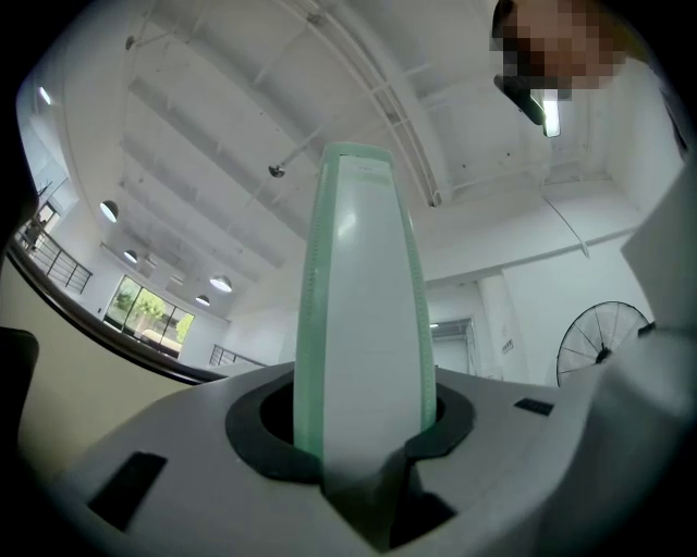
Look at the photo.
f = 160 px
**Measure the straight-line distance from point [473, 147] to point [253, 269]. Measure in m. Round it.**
5.6

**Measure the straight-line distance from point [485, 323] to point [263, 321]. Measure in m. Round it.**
4.9

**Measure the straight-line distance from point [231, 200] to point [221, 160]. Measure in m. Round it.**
0.9

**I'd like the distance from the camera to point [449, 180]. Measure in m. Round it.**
1.9

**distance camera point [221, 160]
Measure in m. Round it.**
2.1

